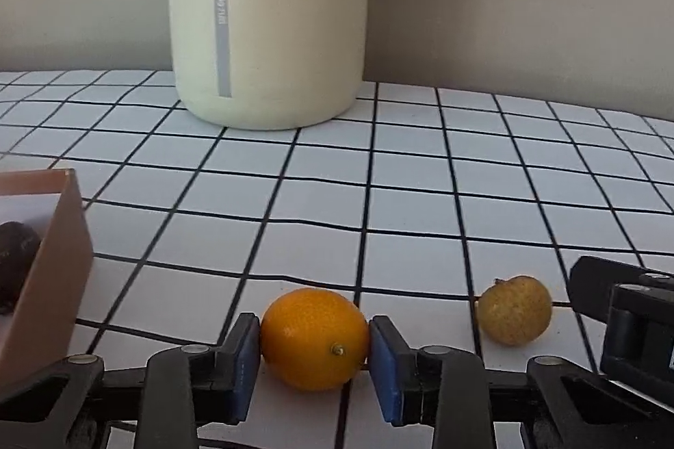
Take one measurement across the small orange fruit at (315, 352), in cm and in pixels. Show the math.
True size ≈ 3.1 cm
Opposite edges: (315, 288), (315, 392)
Size in pixels = 392 - 288 = 104 px
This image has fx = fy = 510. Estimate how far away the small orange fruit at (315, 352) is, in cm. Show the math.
Distance from the camera = focal length · true size / size in pixels = 510 · 3.1 / 104 = 15.2 cm
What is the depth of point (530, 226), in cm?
24.7
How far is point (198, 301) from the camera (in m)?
0.201
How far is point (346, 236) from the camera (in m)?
0.239
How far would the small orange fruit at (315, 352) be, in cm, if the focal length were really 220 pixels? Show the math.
Distance from the camera = focal length · true size / size in pixels = 220 · 3.1 / 104 = 6.6 cm
